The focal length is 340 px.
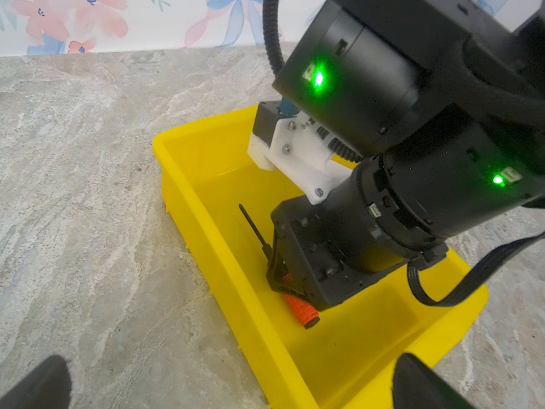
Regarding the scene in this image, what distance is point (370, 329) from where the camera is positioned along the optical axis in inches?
12.41

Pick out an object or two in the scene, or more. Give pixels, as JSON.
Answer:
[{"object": "bin", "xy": [345, 395]}]

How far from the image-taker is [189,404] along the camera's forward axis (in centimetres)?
24.4

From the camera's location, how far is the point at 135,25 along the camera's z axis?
1.543ft

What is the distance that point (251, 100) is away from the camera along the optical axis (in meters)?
0.471

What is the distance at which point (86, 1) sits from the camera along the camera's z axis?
16.40 inches

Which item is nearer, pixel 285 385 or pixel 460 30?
pixel 460 30

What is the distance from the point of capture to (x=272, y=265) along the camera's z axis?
0.284m

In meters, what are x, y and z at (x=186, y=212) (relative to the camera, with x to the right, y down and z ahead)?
(-0.072, 0.006, 0.273)

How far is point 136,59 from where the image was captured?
0.459m

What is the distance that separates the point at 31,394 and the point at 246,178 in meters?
0.313

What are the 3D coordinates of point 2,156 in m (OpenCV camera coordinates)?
(-0.280, -0.046, 0.313)

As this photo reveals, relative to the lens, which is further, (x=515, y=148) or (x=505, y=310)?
(x=505, y=310)

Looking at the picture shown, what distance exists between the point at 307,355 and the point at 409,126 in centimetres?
20.3

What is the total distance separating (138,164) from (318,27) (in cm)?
27.7

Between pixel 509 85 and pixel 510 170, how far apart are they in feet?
0.111

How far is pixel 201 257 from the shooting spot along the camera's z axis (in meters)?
0.280
